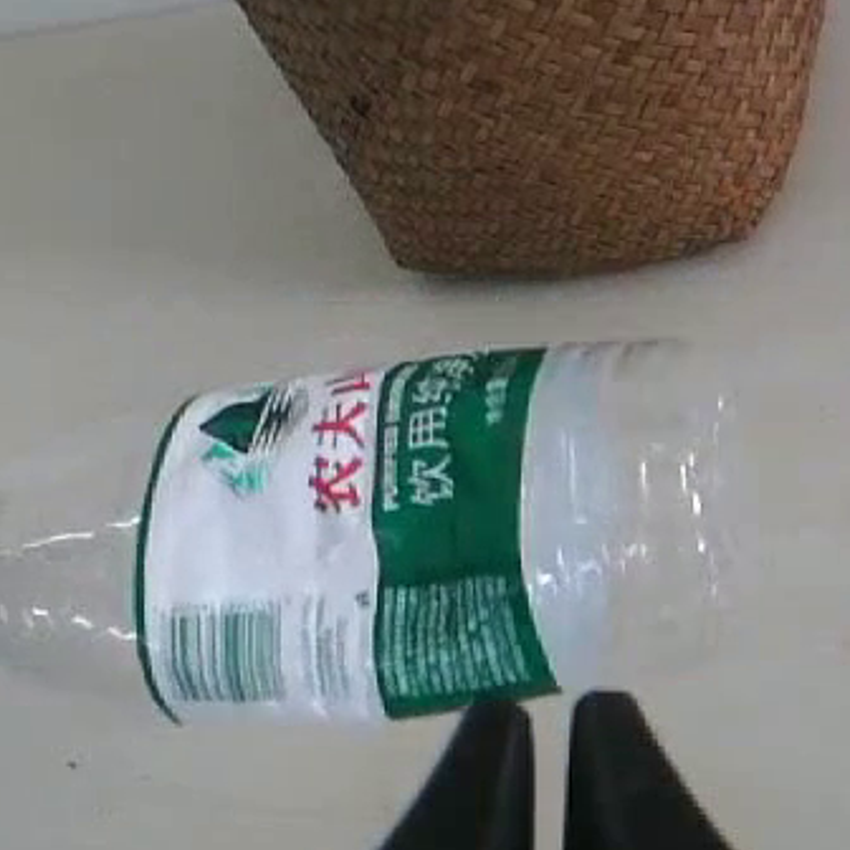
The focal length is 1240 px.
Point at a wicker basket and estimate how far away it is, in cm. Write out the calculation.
Position in the image: (552, 84)
Endpoints: (292, 84), (808, 84)
Size in pixels = 808 - 292 = 516 px
Physical size ≈ 18.6 cm
Depth = focal length * physical size / size in pixels = 1240 * 18.6 / 516 = 44.7 cm
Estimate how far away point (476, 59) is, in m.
0.401
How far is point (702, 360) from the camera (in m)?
0.450
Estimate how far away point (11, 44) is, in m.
0.844
